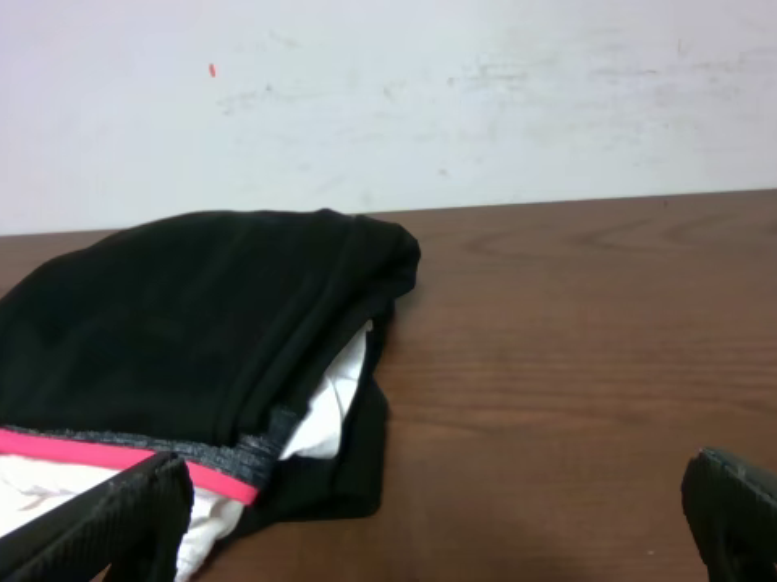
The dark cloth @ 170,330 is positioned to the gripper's left.
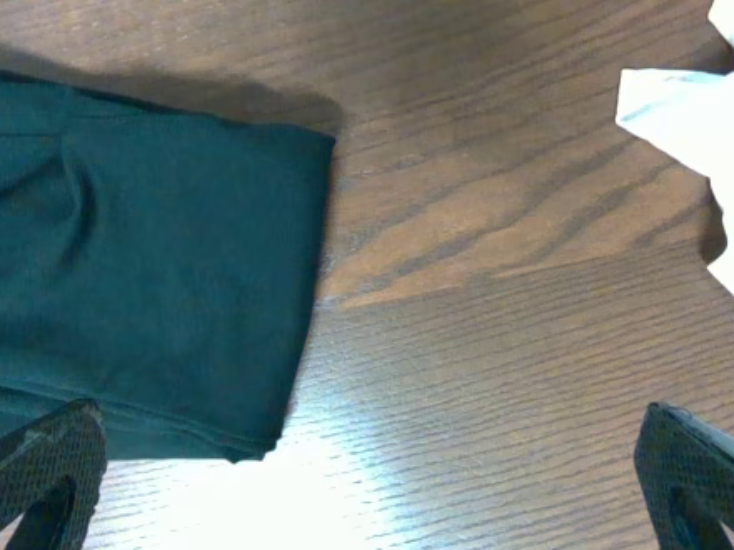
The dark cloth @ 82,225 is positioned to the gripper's left.
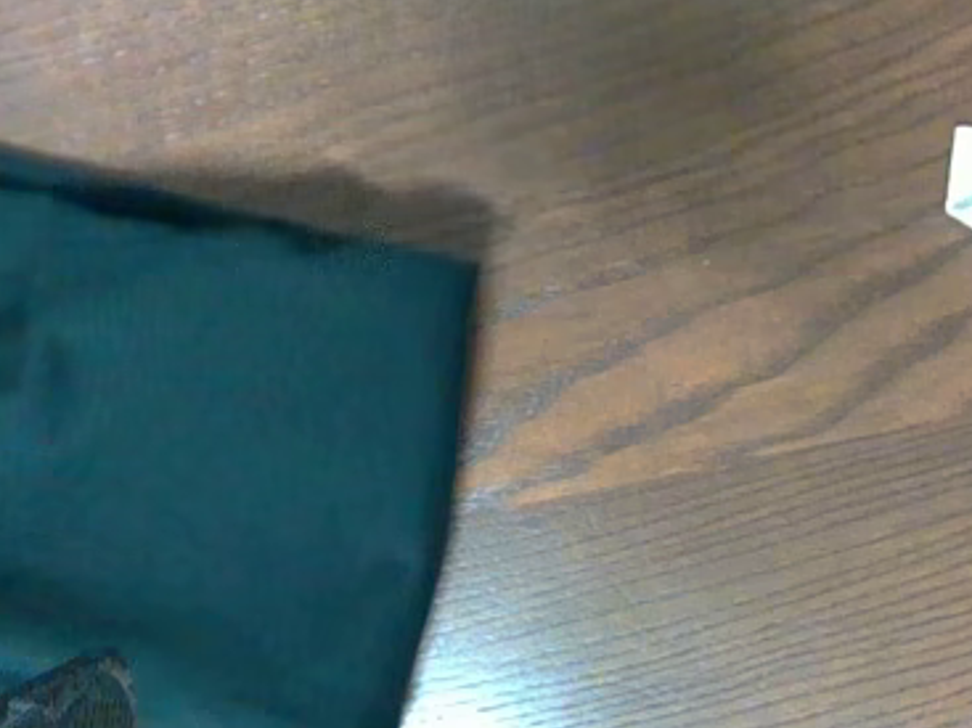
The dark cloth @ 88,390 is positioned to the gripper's left.
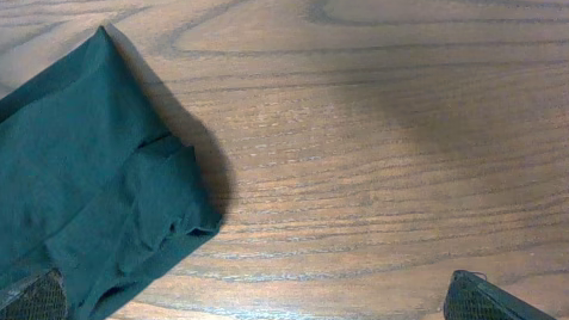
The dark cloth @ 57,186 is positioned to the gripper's left.
